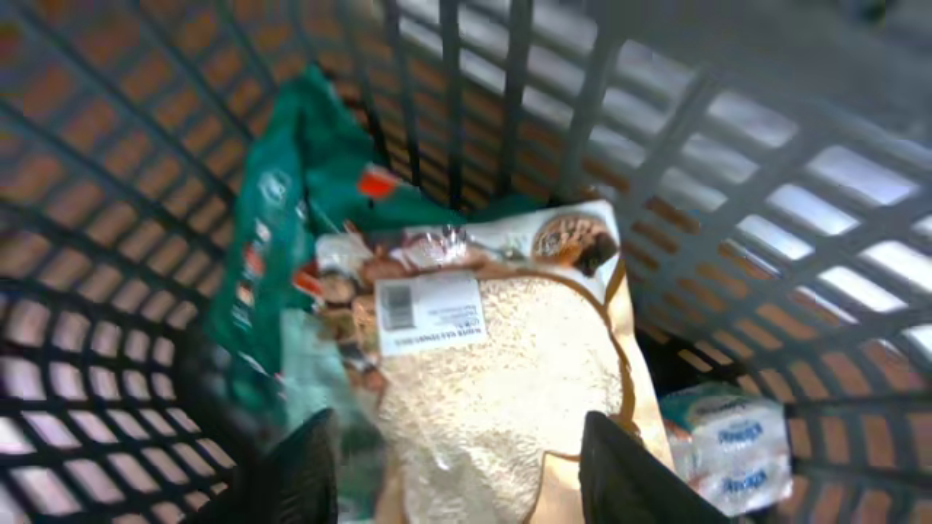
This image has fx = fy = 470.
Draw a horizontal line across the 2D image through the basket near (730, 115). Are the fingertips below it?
yes

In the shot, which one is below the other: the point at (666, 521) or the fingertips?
the point at (666, 521)

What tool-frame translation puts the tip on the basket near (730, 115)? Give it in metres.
right by 0.089, up by 0.050, forward by 0.092

